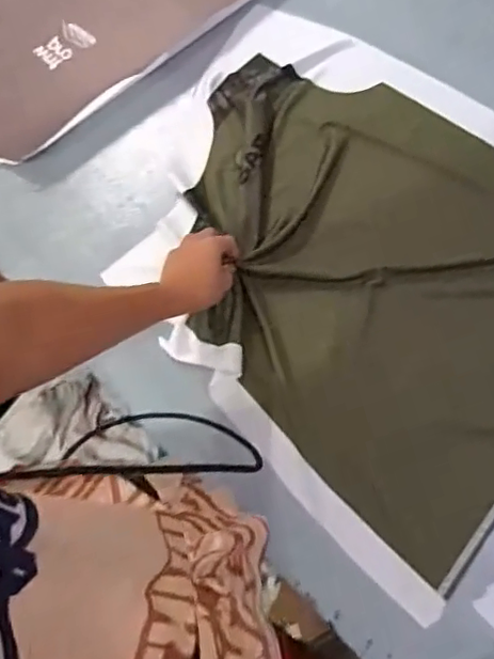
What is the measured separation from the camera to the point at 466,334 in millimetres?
710

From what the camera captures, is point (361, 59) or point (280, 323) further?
point (361, 59)

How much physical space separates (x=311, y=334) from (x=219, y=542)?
276 millimetres

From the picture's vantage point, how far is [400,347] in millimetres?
718

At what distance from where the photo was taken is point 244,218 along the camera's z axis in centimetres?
78.4

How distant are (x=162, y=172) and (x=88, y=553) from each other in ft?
1.995

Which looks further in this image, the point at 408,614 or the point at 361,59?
the point at 361,59

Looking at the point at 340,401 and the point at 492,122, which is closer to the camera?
the point at 340,401

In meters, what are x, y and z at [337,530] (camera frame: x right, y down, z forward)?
(0.103, 0.205, 0.690)

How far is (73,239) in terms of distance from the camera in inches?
34.58

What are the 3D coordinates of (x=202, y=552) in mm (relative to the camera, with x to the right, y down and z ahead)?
(-27, 159, 509)

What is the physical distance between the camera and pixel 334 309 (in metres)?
0.735

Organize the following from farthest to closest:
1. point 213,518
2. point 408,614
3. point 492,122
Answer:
point 492,122
point 408,614
point 213,518

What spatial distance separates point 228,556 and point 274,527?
163mm

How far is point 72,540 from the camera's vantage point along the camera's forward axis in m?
0.355

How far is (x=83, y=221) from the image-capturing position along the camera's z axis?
88.1cm

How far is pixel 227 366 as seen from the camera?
75.4 centimetres

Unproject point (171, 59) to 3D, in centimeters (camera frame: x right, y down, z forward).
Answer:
(-11.9, -42.3, 91.0)

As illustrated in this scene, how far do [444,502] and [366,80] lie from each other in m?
0.586

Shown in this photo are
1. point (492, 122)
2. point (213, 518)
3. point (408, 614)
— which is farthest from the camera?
point (492, 122)

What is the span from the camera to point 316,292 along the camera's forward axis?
74.7 centimetres

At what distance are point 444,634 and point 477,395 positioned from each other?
23.4 centimetres

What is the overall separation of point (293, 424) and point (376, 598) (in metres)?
0.190
